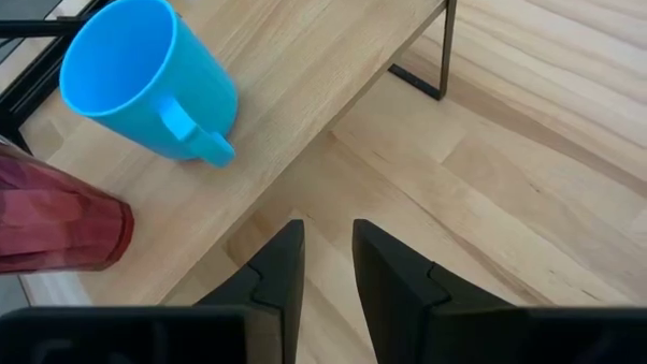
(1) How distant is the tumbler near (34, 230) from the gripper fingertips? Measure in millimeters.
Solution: 198 mm
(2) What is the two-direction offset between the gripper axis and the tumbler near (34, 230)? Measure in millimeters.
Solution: left 172 mm / down 50 mm
